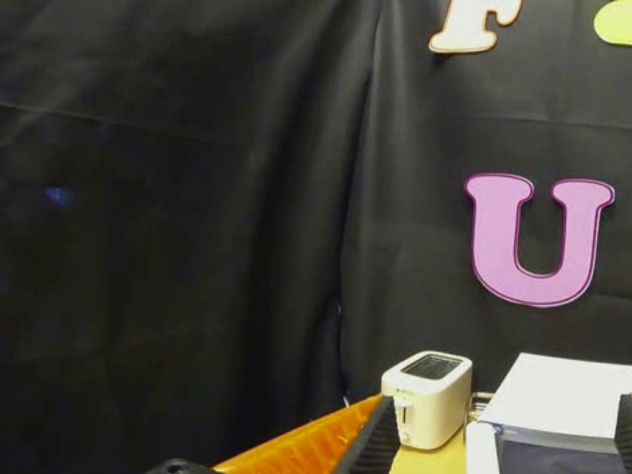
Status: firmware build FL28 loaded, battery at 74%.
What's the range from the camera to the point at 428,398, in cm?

63.1 centimeters

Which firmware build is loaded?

The loaded firmware build is FL28.

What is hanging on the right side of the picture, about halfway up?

A purple letter U

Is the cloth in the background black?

Yes, the background cloth is black.

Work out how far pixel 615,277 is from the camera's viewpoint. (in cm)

63.3 centimeters

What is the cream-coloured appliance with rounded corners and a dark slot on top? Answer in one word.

Toaster

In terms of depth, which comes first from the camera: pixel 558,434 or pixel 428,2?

pixel 558,434

